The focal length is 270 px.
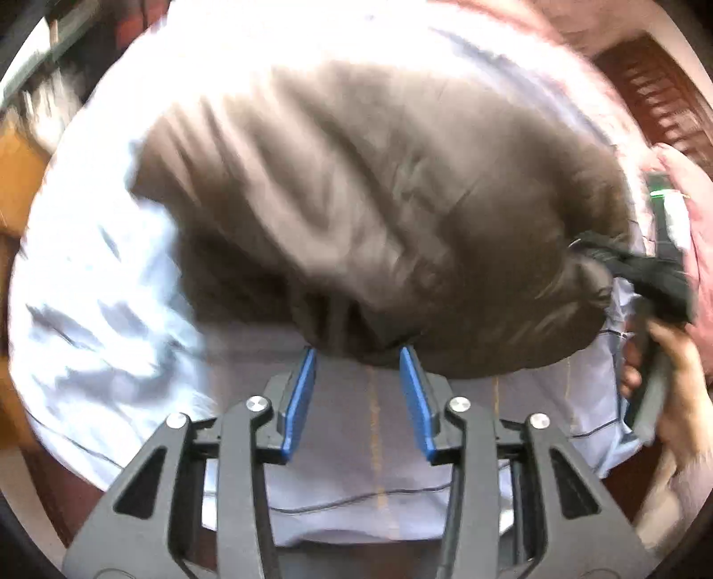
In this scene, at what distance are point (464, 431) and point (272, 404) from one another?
0.199ft

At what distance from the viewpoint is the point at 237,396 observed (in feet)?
0.770

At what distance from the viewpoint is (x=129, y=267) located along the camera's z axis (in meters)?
0.247

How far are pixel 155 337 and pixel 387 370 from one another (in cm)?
25.1

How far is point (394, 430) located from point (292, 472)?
0.380 feet

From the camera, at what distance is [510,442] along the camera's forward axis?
62 mm

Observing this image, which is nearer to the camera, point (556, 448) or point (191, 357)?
point (556, 448)

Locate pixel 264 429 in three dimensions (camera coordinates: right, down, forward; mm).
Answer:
(-28, 44, 71)

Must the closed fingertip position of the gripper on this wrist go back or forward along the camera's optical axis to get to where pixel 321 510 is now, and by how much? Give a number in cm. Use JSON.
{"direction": "forward", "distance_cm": 8.5}

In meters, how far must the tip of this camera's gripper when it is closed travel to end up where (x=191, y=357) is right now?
0.204

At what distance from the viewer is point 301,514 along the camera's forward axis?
208 millimetres

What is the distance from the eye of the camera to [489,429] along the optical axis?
0.209 feet

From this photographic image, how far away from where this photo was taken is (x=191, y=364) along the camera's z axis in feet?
0.771

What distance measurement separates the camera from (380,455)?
0.804 feet

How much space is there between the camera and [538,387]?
270 millimetres

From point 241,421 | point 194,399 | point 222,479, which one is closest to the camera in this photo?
point 222,479

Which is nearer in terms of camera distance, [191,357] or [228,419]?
[228,419]

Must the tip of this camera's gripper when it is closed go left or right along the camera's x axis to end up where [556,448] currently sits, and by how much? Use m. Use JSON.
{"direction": "right", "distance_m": 0.057}

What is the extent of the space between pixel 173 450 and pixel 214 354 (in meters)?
0.212

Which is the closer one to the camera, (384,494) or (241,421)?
(241,421)

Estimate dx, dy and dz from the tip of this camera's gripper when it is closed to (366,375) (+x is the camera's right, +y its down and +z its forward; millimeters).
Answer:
(9, 51, 121)

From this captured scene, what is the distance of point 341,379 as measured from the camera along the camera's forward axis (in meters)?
0.249

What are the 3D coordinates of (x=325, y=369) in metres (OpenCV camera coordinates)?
(-0.029, 0.079, 0.247)

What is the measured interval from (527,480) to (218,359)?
26.7 cm

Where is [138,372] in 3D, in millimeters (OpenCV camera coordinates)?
(-244, 98, 221)

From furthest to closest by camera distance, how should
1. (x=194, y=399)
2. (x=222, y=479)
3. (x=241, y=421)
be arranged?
(x=194, y=399)
(x=241, y=421)
(x=222, y=479)

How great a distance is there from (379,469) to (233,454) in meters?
0.244
